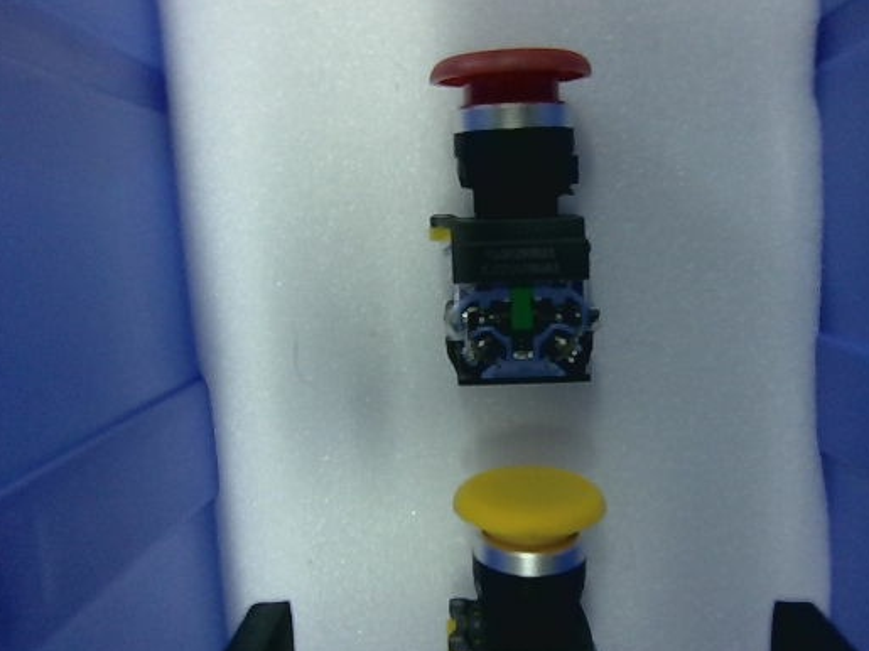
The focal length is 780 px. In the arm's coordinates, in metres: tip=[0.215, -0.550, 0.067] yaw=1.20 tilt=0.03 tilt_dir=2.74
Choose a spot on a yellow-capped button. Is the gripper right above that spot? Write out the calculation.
Yellow-capped button: at (528, 506)
Spot straight below the gripper: (530, 561)
Error right in the picture ≈ 0.000 m
Error up in the picture ≈ 0.012 m
Picture right, in the arm's axes = (cos(yaw), sin(yaw)) = (cos(1.20), sin(1.20)) = (0.362, 0.932)
Picture up, in the arm's axes = (-sin(yaw), cos(yaw)) = (-0.932, 0.362)
Move = error right × picture right + error up × picture up = 0.000 × (0.362, 0.932) + 0.012 × (-0.932, 0.362) = (-0.011, 0.004) m
New position = tip + move = (0.215, -0.550) + (-0.011, 0.004) = (0.204, -0.546) m
Length of the move = √((-0.011)² + 0.004²) = 0.012 m
Lined up (within 0.02 m)? 0.012 < 0.02, so yes
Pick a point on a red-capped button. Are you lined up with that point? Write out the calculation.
Red-capped button: at (520, 73)
Spot straight below the gripper: (530, 561)
Error right in the picture ≈ -0.001 m
Error up in the picture ≈ 0.115 m
Picture right, in the arm's axes = (cos(yaw), sin(yaw)) = (cos(1.20), sin(1.20)) = (0.362, 0.932)
Picture up, in the arm's axes = (-sin(yaw), cos(yaw)) = (-0.932, 0.362)
Move = error right × picture right + error up × picture up = -0.001 × (0.362, 0.932) + 0.115 × (-0.932, 0.362) = (-0.108, 0.041) m
New position = tip + move = (0.215, -0.550) + (-0.108, 0.041) = (0.107, -0.509) m
Length of the move = √((-0.108)² + 0.041²) = 0.116 m
Lined up (within 0.02 m)? 0.116 ≥ 0.02, so no
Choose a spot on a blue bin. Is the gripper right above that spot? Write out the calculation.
Blue bin: at (75, 459)
Spot straight below the gripper: (530, 561)
Error right in the picture ≈ -0.090 m
Error up in the picture ≈ 0.036 m
Picture right, in the arm's axes = (cos(yaw), sin(yaw)) = (cos(1.20), sin(1.20)) = (0.362, 0.932)
Picture up, in the arm's axes = (-sin(yaw), cos(yaw)) = (-0.932, 0.362)
Move = error right × picture right + error up × picture up = -0.090 × (0.362, 0.932) + 0.036 × (-0.932, 0.362) = (-0.066, -0.071) m
New position = tip + move = (0.215, -0.550) + (-0.066, -0.071) = (0.149, -0.621) m
Length of the move = √((-0.066)² + (-0.071)²) = 0.097 m
Lined up (within 0.02 m)? 0.097 ≥ 0.02, so no
